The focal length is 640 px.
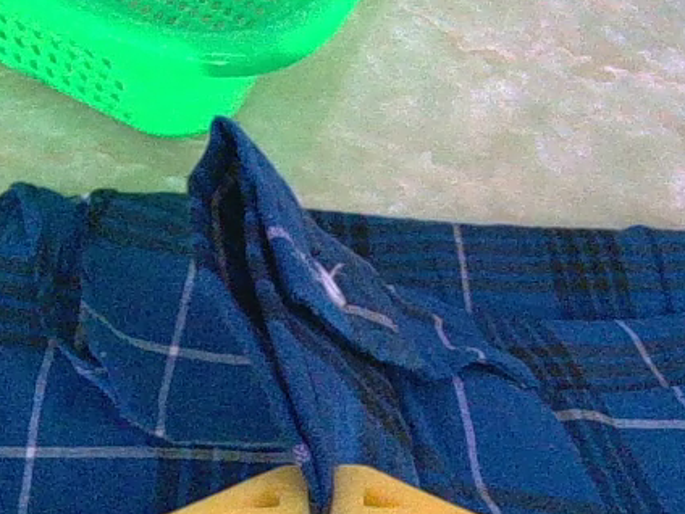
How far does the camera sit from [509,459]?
0.226 meters

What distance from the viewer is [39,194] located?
0.248 metres

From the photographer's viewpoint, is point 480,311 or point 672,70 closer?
point 480,311

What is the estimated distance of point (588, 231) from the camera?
0.311 meters

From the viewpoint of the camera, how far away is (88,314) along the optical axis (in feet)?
0.751

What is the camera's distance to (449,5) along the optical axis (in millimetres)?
378

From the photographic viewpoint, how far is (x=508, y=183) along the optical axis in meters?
0.331

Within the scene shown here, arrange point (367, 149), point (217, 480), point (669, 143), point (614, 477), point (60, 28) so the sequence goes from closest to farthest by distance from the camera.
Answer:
point (60, 28), point (217, 480), point (614, 477), point (367, 149), point (669, 143)

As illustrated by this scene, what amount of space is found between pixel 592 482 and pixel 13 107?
27.9 cm

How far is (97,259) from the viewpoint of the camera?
24.0 cm

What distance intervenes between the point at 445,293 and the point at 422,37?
161mm

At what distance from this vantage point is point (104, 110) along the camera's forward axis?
267mm

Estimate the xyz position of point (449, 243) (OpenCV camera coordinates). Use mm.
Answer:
(49, -6, 292)

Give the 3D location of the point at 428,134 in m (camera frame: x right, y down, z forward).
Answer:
(0.044, -0.063, 0.330)

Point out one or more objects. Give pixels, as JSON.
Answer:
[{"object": "basket", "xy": [121, 5]}, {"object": "collar", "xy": [283, 256]}]

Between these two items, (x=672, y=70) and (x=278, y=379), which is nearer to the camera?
(x=278, y=379)

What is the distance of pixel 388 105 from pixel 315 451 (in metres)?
0.269

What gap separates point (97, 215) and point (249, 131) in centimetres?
8.6
